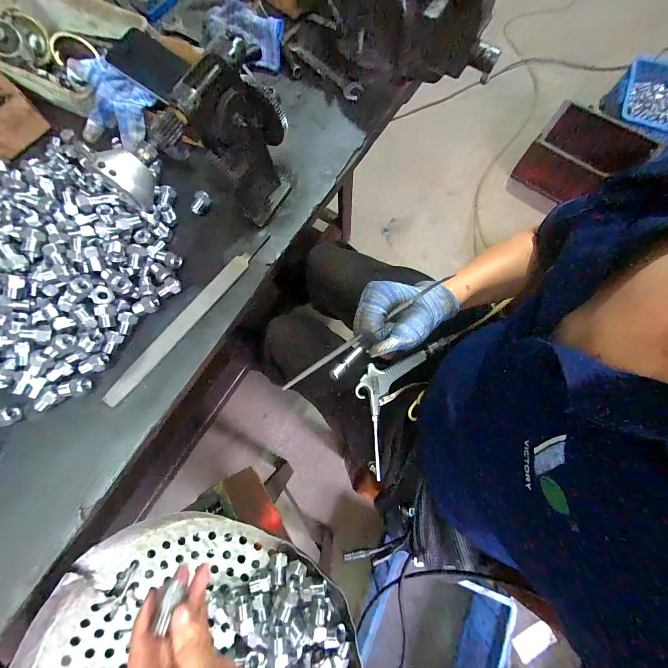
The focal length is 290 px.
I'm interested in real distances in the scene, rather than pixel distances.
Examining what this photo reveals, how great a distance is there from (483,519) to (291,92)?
69.6 centimetres

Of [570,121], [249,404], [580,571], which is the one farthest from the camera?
[570,121]

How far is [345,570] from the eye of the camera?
79.2cm

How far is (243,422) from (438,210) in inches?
40.57

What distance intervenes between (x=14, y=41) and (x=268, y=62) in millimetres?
381

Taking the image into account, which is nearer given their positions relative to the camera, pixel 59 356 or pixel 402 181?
pixel 59 356

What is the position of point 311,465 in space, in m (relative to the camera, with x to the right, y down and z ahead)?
(-0.071, 0.412, 0.913)

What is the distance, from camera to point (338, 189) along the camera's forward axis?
47.9 centimetres

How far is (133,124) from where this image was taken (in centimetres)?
41.8

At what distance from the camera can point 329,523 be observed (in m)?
0.857

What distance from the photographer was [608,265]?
33.9 centimetres

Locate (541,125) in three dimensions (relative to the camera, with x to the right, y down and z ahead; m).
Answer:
(0.847, -0.853, 1.195)

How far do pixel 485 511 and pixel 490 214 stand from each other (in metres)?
1.090

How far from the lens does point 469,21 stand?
1.335ft

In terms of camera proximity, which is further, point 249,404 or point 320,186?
point 249,404

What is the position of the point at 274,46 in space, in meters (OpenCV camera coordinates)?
(-0.100, -0.488, 0.496)

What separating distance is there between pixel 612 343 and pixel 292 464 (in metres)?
0.880

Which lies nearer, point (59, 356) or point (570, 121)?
point (59, 356)

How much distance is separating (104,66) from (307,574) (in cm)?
74.0

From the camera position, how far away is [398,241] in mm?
1099

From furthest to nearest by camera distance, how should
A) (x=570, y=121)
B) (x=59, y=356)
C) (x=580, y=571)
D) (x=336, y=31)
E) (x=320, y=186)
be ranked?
(x=570, y=121)
(x=336, y=31)
(x=320, y=186)
(x=59, y=356)
(x=580, y=571)

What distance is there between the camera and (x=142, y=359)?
38.1 centimetres

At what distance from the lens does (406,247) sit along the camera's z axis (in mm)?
1100
